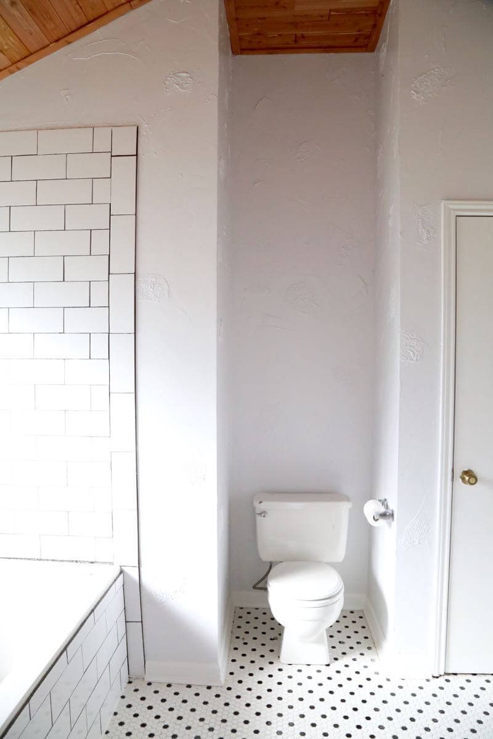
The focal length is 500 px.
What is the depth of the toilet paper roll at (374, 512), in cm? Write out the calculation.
Endpoints: (374, 499), (374, 526)
Actual size ≈ 11.8 cm
Size in the image = 526 − 499 = 27 px
Distance from the camera = focal length × actual size ÷ size in the image = 500 × 11.8 ÷ 27 = 218.5 cm
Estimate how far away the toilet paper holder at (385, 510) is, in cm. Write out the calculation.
Endpoints: (384, 498), (384, 520)
Actual size ≈ 9.3 cm
Size in the image = 520 − 498 = 22 px
Distance from the camera = focal length × actual size ÷ size in the image = 500 × 9.3 ÷ 22 = 211.4 cm
